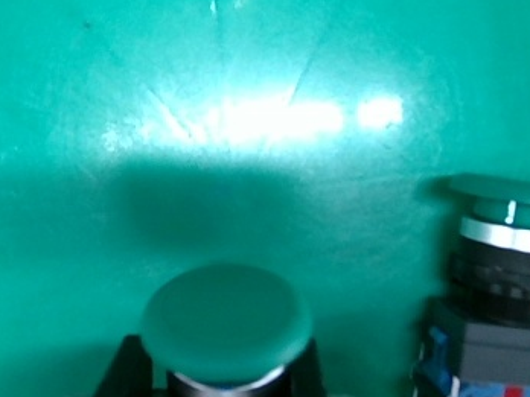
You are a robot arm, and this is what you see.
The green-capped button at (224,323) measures 3.9 centimetres across.
